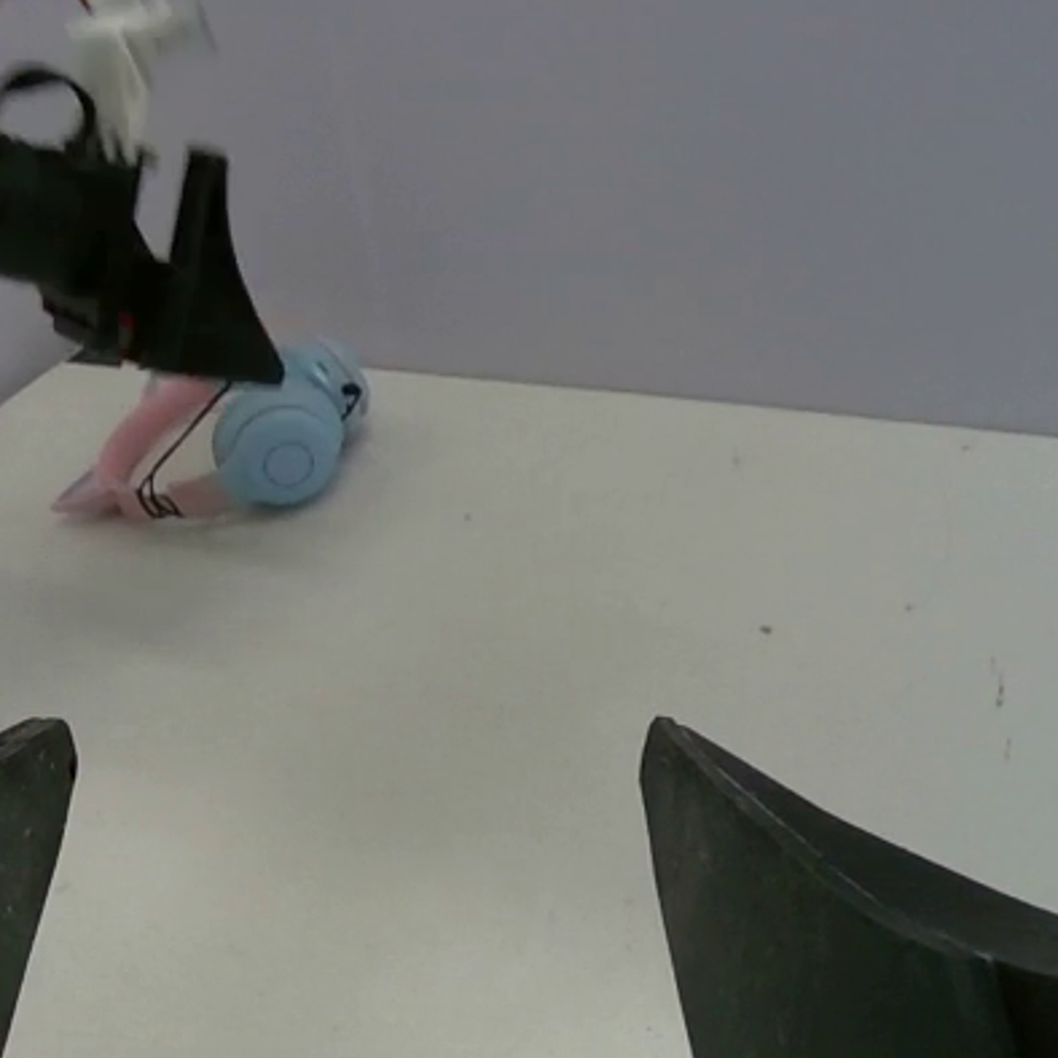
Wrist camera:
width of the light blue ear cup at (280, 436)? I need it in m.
0.079 m
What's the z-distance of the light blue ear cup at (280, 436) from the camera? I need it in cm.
68.5 cm
